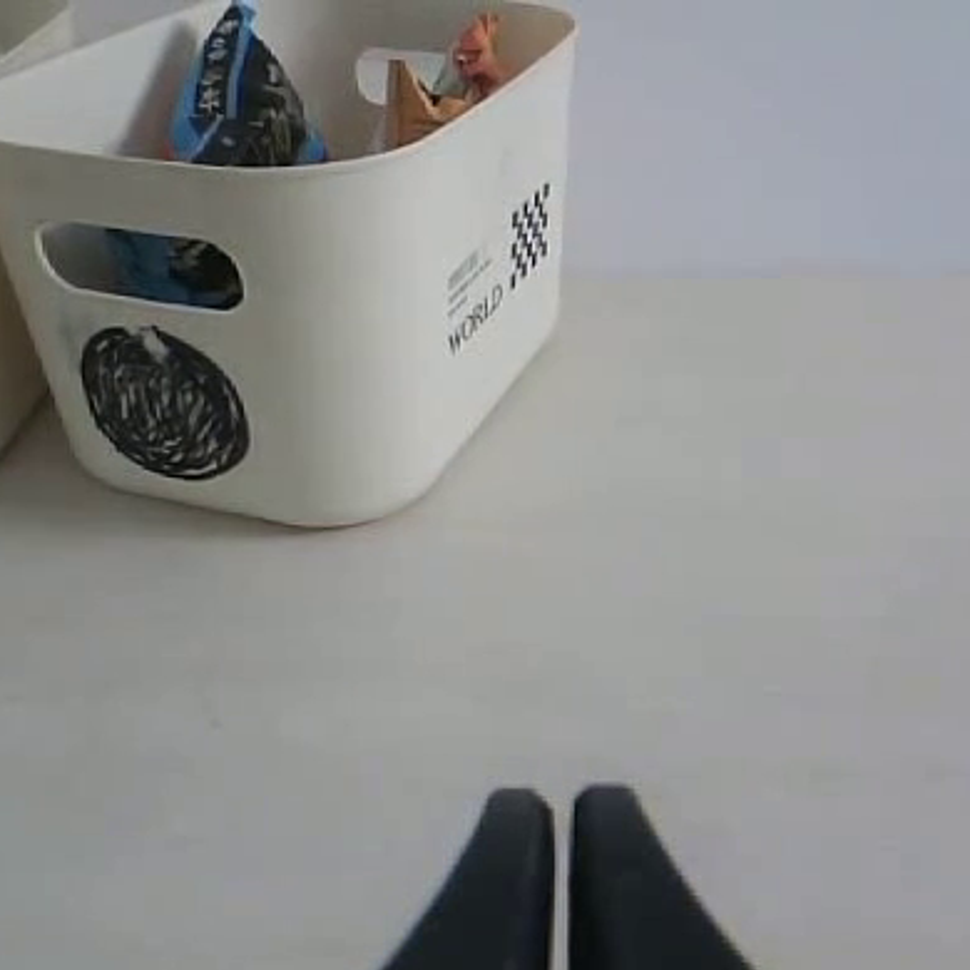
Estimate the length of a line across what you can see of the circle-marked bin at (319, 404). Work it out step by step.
Physical span ~ 23.1 cm
Edge pixels: (8, 263), (558, 263)
Span in the image = 558 - 8 = 550 px
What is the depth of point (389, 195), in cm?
39.3
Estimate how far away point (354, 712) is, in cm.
38.8
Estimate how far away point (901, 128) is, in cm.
61.8
